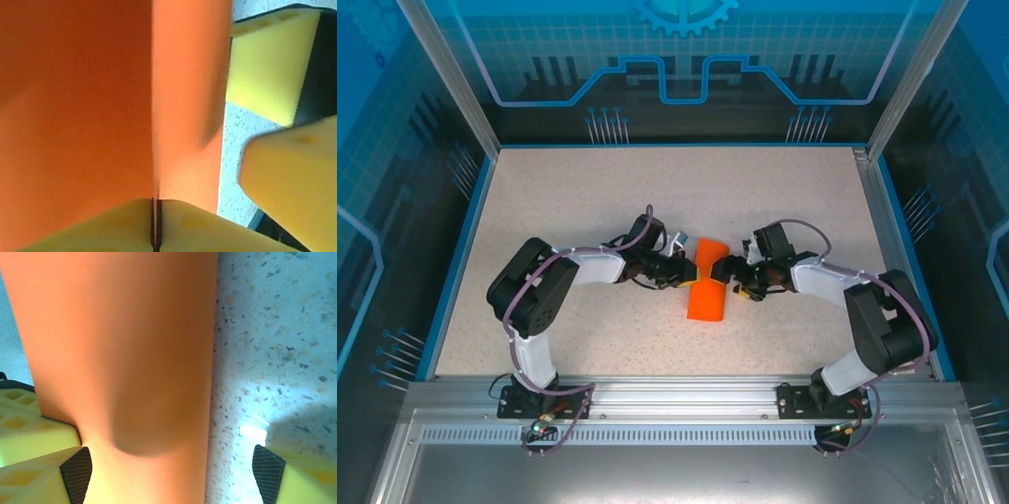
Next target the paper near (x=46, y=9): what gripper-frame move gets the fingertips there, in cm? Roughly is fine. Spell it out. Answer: two centimetres left / five centimetres up / one centimetre forward
